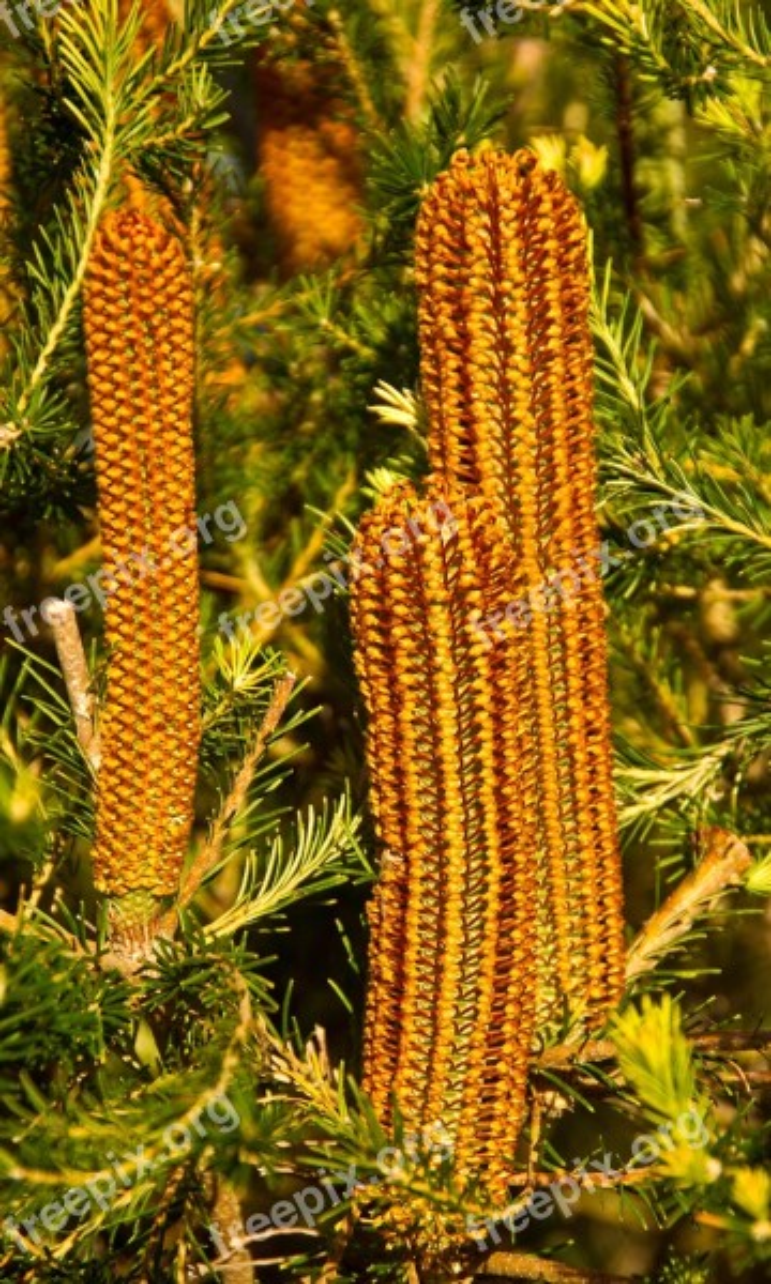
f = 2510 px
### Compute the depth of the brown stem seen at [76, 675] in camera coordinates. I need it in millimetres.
585 mm

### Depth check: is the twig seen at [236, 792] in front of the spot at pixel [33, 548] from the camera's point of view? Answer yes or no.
Yes

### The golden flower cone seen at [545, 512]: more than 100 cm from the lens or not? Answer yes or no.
No

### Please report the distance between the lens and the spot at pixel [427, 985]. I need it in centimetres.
54.5 cm

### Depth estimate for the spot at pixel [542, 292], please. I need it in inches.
21.6 in

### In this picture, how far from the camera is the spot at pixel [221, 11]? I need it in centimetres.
61.4 cm

